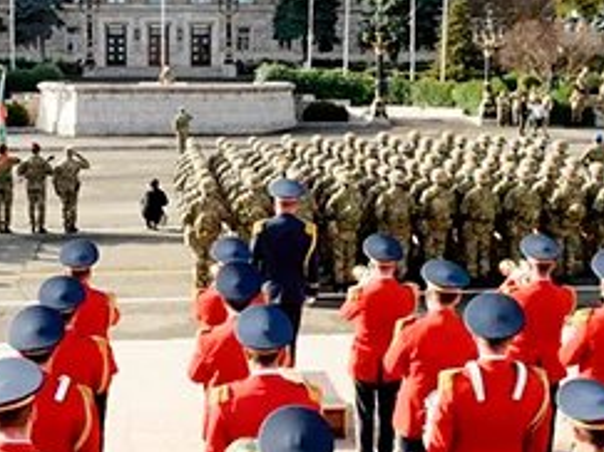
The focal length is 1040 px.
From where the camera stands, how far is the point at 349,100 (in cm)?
4522

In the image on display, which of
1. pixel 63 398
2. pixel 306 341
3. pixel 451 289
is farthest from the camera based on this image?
pixel 306 341

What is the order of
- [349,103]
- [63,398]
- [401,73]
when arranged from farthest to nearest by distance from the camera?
[401,73] > [349,103] > [63,398]

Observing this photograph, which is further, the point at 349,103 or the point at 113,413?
the point at 349,103

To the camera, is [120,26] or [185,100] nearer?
[185,100]

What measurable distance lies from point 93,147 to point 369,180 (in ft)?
58.2

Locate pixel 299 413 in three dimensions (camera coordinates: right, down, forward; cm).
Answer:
(-2, 73, 414)

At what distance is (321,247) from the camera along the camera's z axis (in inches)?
555

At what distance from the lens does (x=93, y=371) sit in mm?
6376

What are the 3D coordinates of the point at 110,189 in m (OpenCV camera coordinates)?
(-4.26, -0.80, 22.79)

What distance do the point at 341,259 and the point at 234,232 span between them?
1436 mm

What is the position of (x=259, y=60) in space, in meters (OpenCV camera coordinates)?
(-2.71, -10.64, 66.20)

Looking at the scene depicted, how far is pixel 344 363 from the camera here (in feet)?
36.3

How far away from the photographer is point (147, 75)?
62.7 m

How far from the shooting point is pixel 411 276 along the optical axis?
14.5 meters

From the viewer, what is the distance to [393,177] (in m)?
13.9

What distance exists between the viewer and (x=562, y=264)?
14.8 meters

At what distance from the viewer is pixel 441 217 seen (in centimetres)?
1372

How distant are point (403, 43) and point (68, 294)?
5294cm

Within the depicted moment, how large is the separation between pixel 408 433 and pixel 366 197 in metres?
7.60

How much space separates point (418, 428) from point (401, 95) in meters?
39.7

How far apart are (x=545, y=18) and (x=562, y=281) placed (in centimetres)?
4834
